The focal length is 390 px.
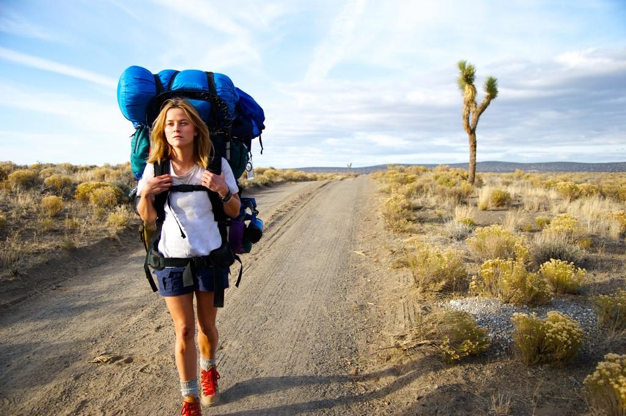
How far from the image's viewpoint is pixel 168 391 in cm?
326

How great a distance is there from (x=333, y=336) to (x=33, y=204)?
9.44 meters

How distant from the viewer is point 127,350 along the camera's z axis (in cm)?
394

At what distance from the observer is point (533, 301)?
4543 millimetres

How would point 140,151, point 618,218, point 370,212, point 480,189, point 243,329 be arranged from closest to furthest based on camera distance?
point 140,151, point 243,329, point 618,218, point 370,212, point 480,189

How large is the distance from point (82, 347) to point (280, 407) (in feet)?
7.59

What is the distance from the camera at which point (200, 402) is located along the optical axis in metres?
3.10

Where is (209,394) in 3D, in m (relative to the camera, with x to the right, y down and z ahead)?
(-0.82, 1.47, 3.07)

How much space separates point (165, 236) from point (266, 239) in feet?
20.7

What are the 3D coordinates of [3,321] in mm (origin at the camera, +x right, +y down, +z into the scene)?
(-3665, 1339, 4609)

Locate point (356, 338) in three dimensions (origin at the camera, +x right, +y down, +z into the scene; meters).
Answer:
(0.47, 1.43, 4.25)

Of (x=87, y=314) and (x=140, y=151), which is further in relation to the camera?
(x=87, y=314)

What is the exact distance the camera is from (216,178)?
99.0 inches

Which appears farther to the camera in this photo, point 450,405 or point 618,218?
point 618,218

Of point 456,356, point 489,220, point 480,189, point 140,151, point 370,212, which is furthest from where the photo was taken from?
point 480,189

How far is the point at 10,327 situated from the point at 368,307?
4234mm

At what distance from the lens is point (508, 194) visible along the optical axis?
13.4 metres

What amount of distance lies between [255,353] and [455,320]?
198 centimetres

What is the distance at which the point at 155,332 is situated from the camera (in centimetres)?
438

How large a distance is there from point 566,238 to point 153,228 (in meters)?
7.43

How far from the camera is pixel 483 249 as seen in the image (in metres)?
6.54

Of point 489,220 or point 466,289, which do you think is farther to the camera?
point 489,220

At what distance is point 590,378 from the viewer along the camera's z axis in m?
2.66
